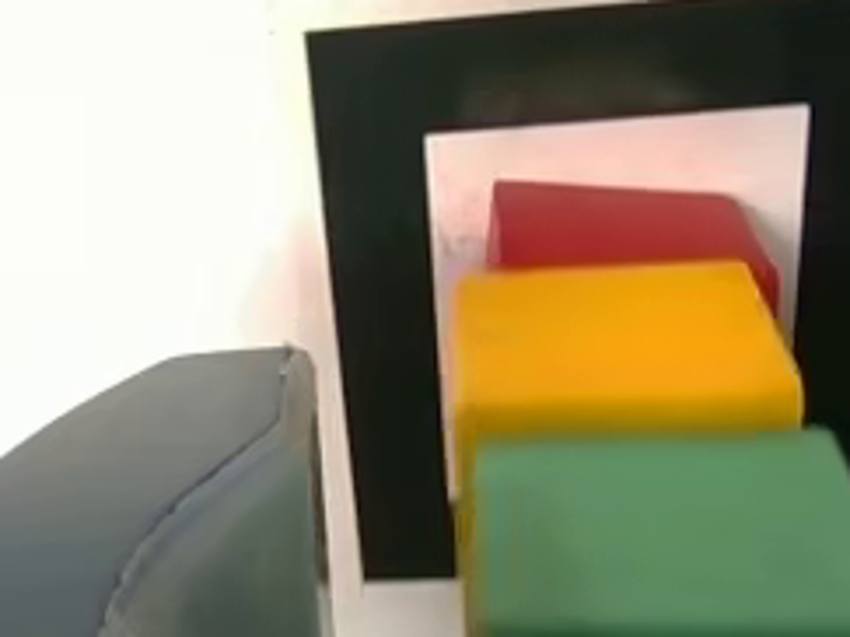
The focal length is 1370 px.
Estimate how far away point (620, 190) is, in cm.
22.6
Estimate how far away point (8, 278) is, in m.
0.25
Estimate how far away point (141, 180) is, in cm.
23.5
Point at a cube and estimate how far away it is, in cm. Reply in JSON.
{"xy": [543, 225], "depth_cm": 22.0}
